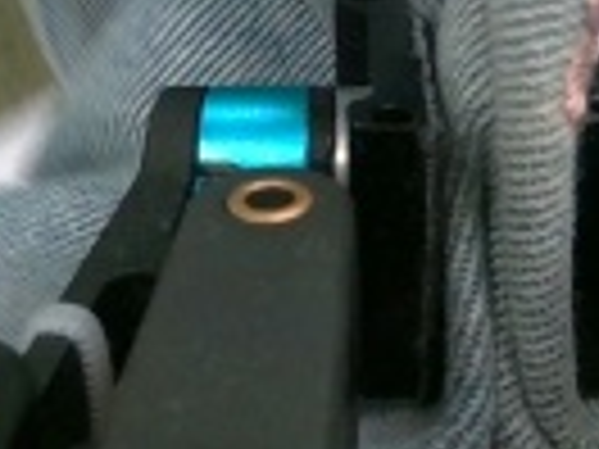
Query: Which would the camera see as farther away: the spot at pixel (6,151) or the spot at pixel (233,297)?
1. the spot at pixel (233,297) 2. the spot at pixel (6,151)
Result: 2
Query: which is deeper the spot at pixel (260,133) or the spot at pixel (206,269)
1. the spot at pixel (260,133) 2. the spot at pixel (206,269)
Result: 1
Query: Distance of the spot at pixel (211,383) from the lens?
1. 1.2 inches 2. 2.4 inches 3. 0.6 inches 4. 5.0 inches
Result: 2
